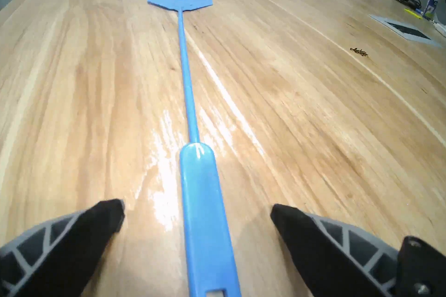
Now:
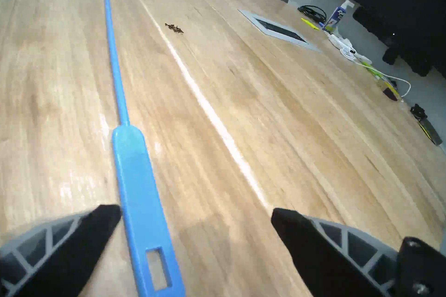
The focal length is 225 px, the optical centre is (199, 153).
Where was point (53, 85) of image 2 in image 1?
[336, 131]
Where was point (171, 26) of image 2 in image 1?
[353, 49]
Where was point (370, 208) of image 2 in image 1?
out of view
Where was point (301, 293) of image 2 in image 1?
out of view
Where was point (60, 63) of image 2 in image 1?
[321, 106]
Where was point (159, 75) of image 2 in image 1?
[390, 106]
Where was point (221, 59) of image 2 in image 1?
[408, 78]
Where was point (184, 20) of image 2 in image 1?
[353, 39]
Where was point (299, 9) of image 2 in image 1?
out of view
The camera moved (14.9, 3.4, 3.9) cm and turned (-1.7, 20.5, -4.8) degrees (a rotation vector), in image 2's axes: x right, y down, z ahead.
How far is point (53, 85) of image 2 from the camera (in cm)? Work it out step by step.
In image 1: (336, 131)
Lens distortion: too large to triangulate
Depth by eye ≈ 15.3 cm
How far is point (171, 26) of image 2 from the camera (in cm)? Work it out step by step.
In image 1: (353, 49)
Lens distortion: too large to triangulate
Depth by eye ≈ 29.0 cm
